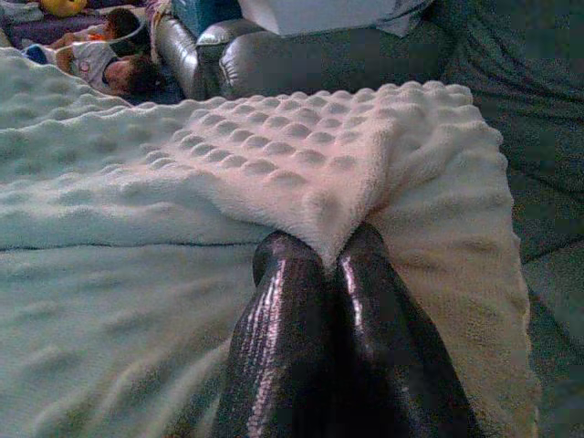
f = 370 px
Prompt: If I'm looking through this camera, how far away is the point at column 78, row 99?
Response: roughly 181 mm

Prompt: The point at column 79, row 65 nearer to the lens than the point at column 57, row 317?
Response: no

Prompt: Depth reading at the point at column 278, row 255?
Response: roughly 80 mm

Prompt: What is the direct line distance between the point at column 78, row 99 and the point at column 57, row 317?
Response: roughly 132 mm

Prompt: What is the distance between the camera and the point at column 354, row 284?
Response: roughly 69 mm

